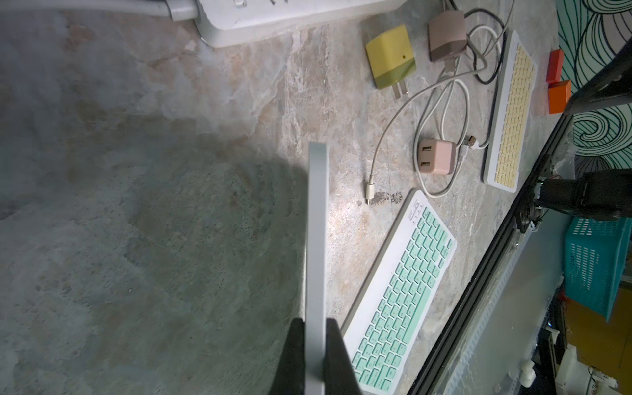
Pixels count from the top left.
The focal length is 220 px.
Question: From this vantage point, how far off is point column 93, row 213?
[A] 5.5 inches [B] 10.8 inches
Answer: A

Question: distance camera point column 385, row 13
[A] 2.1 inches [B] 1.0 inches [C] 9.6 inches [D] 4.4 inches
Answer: C

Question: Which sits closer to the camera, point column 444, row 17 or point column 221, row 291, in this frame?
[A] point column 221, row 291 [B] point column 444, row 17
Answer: A

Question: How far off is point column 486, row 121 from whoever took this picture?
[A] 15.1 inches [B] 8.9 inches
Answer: A

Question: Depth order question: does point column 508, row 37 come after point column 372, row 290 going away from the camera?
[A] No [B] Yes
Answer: B

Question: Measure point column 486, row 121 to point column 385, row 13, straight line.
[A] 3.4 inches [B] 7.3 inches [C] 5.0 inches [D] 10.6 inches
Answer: D

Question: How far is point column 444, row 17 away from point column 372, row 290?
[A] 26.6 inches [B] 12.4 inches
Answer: B

